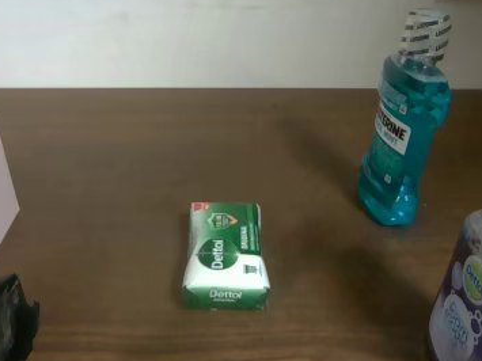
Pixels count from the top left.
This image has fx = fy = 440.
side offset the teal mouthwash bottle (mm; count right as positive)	130
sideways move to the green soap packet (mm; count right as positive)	-10
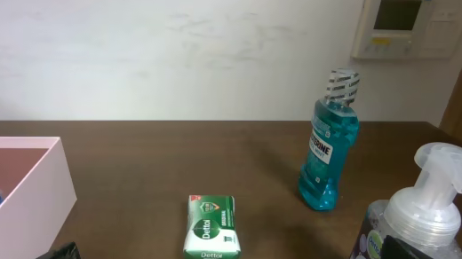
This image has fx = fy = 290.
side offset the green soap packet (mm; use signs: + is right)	-9
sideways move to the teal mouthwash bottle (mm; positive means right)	130
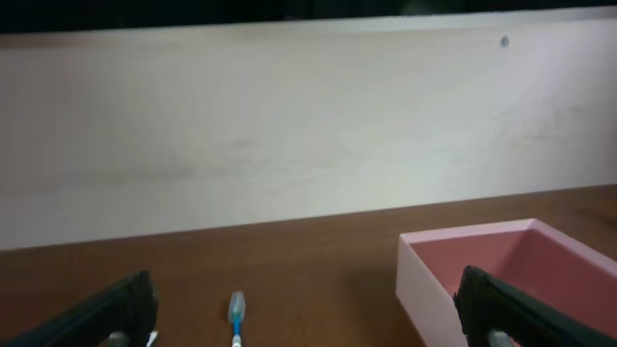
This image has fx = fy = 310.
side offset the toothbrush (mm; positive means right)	-92
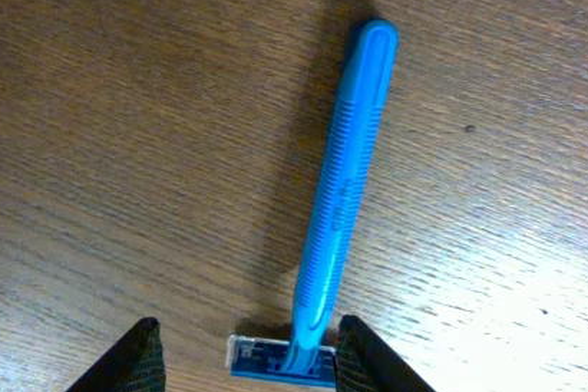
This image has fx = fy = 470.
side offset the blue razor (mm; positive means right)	16
